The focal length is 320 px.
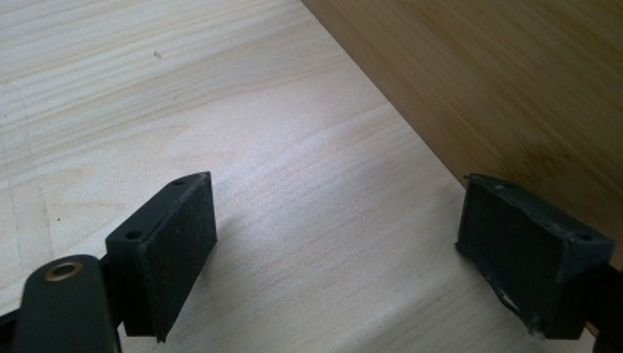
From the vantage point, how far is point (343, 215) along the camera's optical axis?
0.136m

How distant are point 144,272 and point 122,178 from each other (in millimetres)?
94

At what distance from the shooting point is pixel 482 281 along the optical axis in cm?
12.6

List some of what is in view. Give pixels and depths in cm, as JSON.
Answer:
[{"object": "box wall", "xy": [515, 88], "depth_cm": 10.2}]

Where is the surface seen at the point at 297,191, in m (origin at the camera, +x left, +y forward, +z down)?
(0.006, 0.141, 0.007)

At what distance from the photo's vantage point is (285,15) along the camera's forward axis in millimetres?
194

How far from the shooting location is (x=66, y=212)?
0.438 ft

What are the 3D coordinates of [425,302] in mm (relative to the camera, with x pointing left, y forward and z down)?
(-43, 121, 48)

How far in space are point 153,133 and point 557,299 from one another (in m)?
0.161

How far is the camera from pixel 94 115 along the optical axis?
157 mm

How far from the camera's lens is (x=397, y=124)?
0.158m

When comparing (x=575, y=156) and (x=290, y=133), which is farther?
(x=290, y=133)

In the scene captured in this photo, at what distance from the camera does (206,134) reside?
0.153m

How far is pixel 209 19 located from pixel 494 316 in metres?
0.209

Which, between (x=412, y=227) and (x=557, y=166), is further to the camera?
(x=412, y=227)

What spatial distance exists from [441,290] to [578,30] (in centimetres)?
9.3

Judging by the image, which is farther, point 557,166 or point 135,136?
point 135,136

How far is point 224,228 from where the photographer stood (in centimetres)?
13.3
